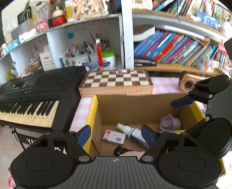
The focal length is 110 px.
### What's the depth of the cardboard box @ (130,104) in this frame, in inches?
10.1in

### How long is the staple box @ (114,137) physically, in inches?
2.2in

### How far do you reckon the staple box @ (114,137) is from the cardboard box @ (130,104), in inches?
3.7in

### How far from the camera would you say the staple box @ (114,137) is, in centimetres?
26.6cm

